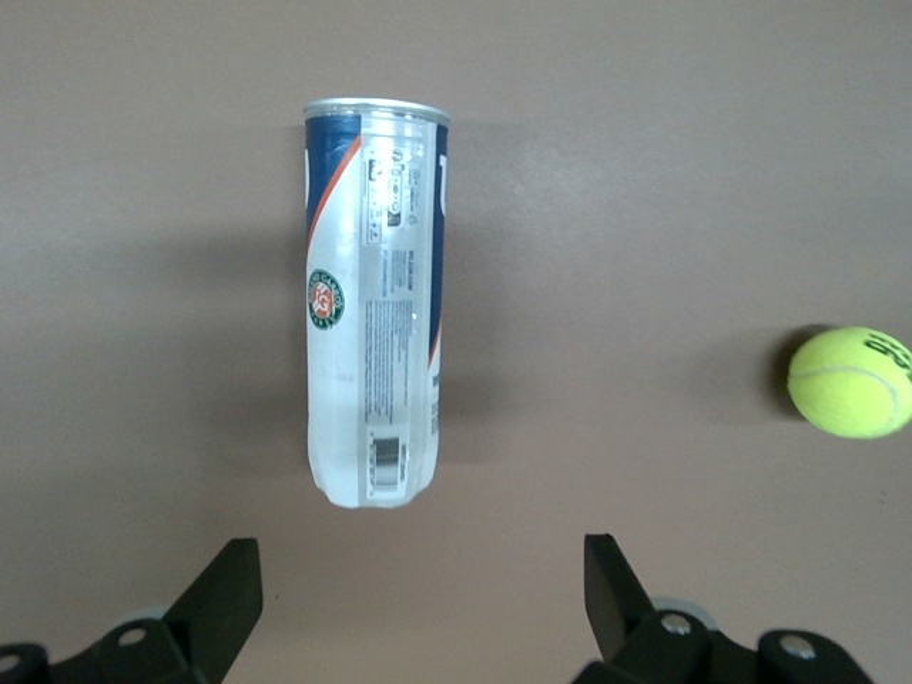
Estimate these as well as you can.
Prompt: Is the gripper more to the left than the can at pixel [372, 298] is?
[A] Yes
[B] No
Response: B

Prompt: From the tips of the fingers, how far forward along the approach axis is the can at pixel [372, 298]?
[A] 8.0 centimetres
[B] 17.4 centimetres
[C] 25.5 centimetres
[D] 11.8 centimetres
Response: D

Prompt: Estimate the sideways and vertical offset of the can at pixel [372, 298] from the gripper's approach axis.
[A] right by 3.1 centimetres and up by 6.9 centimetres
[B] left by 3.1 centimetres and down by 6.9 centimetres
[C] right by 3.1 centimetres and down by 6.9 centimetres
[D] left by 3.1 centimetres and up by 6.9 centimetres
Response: D

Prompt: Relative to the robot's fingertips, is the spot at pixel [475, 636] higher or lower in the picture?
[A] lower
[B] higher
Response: A

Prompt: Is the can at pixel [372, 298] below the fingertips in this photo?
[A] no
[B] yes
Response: A

